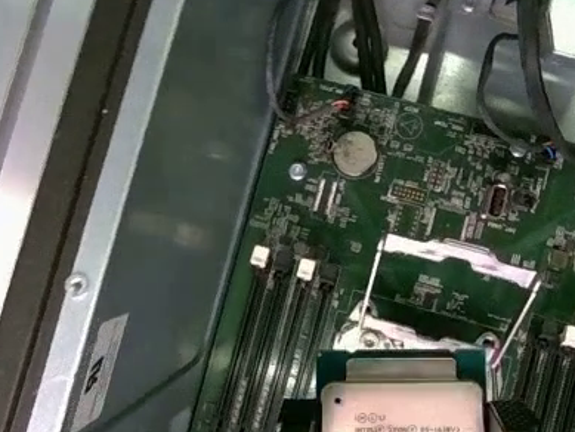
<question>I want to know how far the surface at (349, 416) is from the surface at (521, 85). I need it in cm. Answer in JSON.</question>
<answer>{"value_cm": 18.6}</answer>
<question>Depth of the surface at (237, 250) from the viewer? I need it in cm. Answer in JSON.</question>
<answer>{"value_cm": 27.3}</answer>
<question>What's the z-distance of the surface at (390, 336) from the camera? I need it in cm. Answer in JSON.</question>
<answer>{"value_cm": 25.1}</answer>
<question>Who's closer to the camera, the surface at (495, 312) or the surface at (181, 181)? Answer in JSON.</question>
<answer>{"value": "surface at (181, 181)"}</answer>
